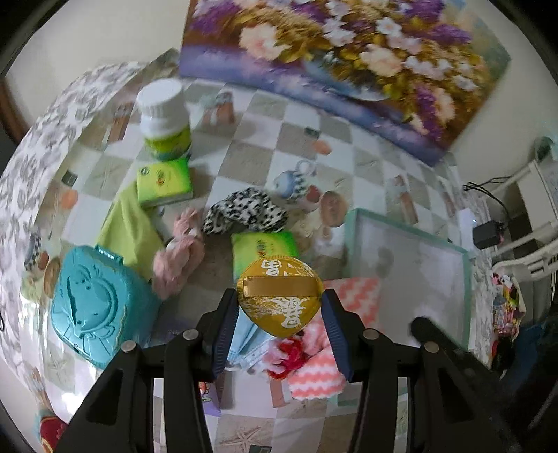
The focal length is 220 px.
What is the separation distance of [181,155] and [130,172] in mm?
77

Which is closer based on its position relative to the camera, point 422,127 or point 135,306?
point 135,306

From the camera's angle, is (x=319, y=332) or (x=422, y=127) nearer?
(x=319, y=332)

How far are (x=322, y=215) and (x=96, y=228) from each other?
286 mm

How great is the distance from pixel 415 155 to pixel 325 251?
0.347 metres

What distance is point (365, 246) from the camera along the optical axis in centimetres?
26.4

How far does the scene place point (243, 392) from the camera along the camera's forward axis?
0.591 feet

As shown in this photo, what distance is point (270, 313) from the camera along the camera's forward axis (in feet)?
0.387

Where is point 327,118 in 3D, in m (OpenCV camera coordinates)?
(0.089, -0.219, 0.336)

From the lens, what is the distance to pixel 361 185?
0.300 m

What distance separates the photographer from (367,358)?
6.8 cm

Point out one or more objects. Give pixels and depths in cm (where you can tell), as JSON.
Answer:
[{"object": "pink-and-white zigzag cloth", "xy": [352, 296], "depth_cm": 18.8}, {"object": "teal case", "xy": [91, 303]}, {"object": "leopard-print scrunchie", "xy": [244, 209], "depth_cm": 18.4}, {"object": "flower painting", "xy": [349, 52]}, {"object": "lime cloth", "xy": [126, 227], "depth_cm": 18.5}, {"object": "gold heart-shaped pouch", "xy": [277, 289], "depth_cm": 12.2}]

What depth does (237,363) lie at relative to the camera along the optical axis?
0.605ft

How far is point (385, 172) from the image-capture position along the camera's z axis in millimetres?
325

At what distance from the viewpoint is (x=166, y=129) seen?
0.179 m

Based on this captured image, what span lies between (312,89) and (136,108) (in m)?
0.311

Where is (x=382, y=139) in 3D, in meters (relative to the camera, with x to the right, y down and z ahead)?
(0.213, -0.205, 0.365)

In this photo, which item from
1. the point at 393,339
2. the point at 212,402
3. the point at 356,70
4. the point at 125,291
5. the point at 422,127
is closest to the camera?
the point at 125,291
